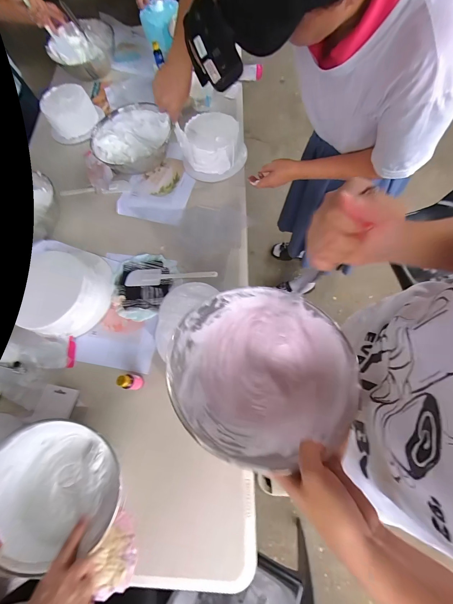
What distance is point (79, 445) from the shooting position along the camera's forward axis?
55.2 cm

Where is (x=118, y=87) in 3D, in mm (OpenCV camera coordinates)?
(-402, -799, 1000)

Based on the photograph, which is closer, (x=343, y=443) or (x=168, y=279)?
(x=343, y=443)

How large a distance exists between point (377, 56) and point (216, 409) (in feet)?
1.864

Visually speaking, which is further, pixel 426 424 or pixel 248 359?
pixel 248 359

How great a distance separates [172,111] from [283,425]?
69.0cm

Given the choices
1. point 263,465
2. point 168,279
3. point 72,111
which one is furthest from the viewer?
point 72,111

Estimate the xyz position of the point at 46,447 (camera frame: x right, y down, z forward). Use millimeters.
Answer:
(-366, 296, 545)

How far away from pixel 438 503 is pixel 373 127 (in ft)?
1.961

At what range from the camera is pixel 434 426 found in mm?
223

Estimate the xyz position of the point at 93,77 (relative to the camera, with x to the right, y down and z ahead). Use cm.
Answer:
(-50.0, -84.1, 100.8)

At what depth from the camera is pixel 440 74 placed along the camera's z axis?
373mm

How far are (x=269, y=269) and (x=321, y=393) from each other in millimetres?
1228

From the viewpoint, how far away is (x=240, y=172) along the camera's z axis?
0.797 metres

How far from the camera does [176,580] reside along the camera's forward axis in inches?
19.45

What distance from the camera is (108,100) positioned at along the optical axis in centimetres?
97.0

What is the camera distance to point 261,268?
1.554 m

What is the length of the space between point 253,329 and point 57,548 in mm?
533

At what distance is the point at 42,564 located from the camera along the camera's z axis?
0.462 meters

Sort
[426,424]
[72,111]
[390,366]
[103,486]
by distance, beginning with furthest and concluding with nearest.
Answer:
[72,111], [103,486], [390,366], [426,424]

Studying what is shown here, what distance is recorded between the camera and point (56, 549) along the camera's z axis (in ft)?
1.579

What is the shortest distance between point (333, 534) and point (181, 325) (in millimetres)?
271
